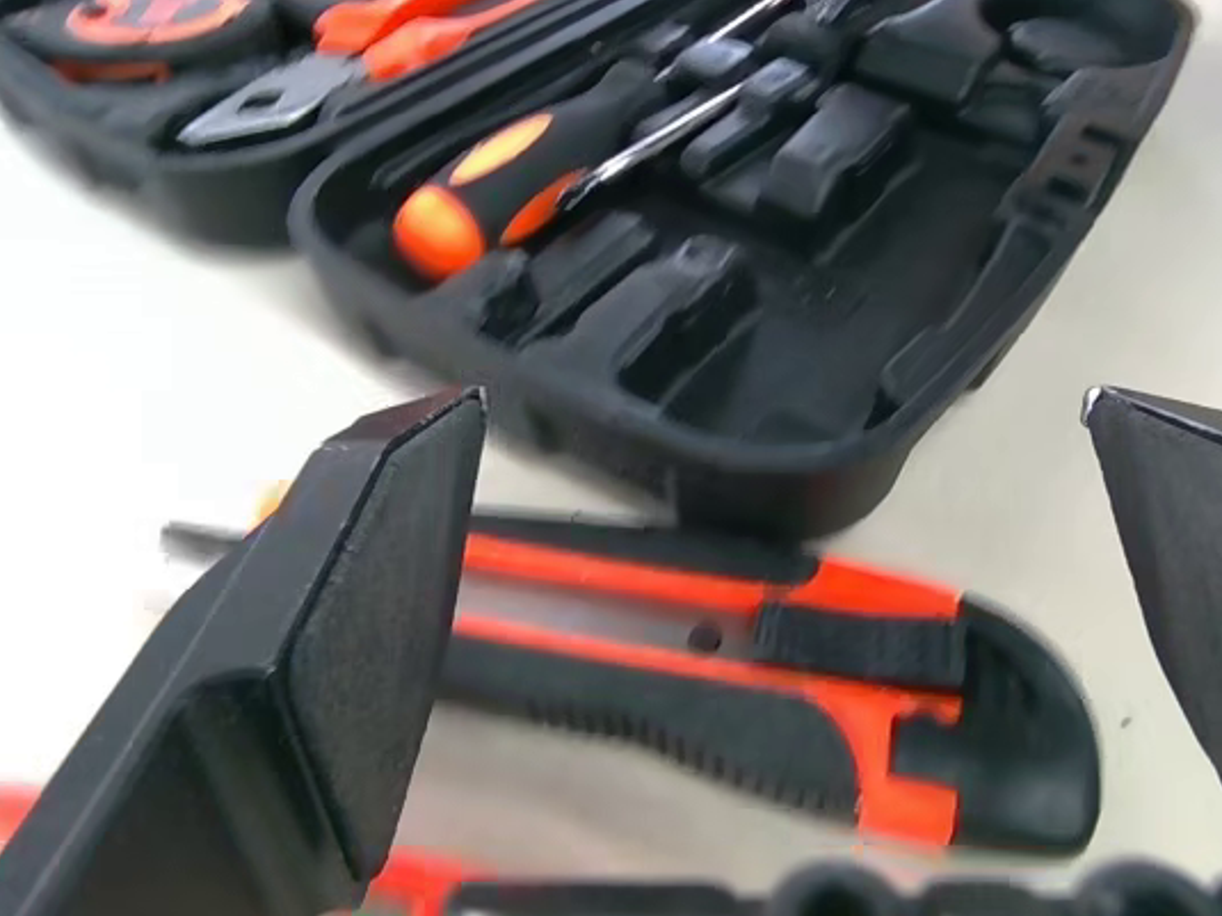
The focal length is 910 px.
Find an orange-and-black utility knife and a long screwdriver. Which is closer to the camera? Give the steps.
Orange-and-black utility knife: pixel (837, 688), depth: about 13.1 cm
Long screwdriver: pixel (505, 186), depth: about 19.3 cm
Compare the depths: 13.1 < 19.3
Closer to the camera: orange-and-black utility knife
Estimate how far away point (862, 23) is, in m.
0.253
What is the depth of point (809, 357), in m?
0.182
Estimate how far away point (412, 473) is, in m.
0.080
